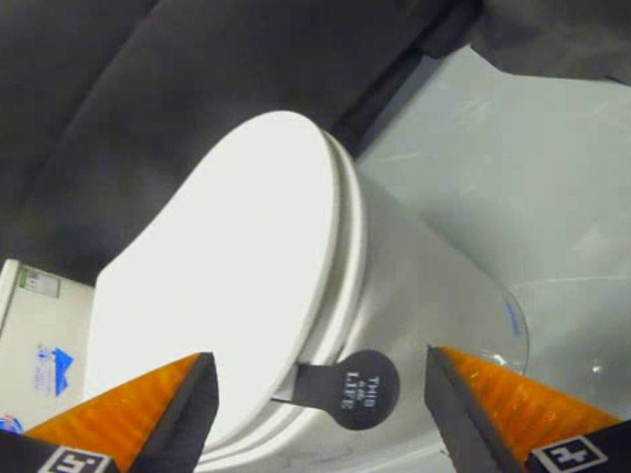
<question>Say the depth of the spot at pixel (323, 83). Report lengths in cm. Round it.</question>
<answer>78 centimetres</answer>
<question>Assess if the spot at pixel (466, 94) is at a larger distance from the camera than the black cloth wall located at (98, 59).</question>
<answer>Yep</answer>
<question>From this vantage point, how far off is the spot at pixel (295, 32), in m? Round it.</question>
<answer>0.69 metres</answer>
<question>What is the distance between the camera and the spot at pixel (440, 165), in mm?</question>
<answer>783 millimetres</answer>
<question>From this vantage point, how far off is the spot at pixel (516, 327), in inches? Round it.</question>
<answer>20 inches</answer>
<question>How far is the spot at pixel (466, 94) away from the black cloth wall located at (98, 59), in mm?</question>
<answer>697 millimetres</answer>
